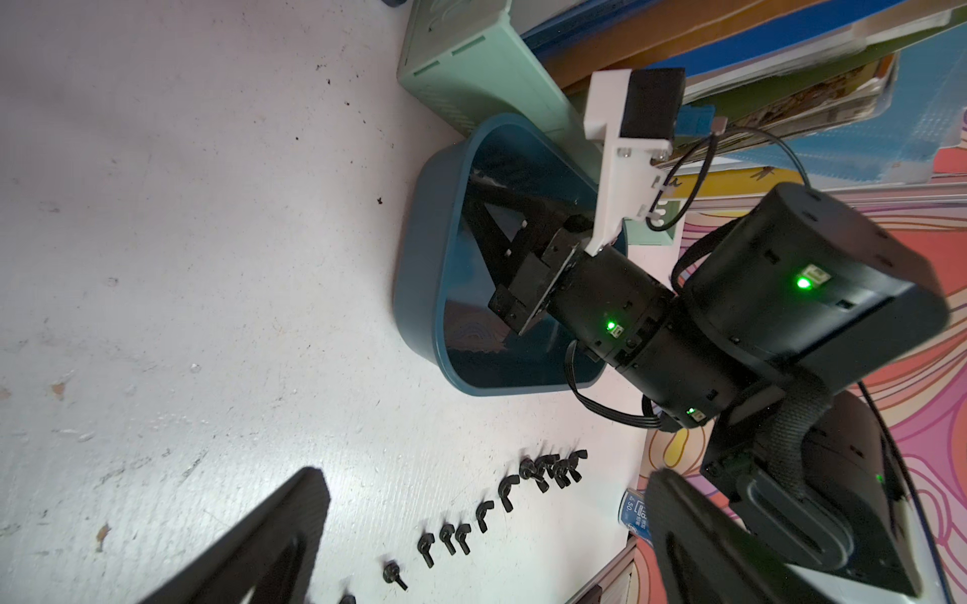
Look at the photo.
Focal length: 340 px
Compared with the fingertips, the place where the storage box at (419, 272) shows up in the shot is higher.
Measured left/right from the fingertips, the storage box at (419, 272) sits 3.8 centimetres left.
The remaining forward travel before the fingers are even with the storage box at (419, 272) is 12.1 centimetres.
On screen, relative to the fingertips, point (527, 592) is lower.
